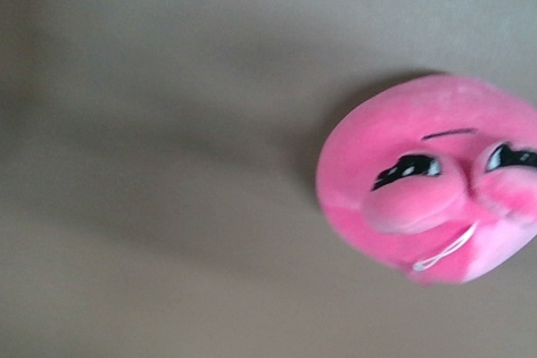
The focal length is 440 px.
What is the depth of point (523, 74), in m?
0.372
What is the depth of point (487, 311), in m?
0.479
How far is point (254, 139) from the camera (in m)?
0.416
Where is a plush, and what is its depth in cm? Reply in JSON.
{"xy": [442, 174], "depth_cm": 23.5}
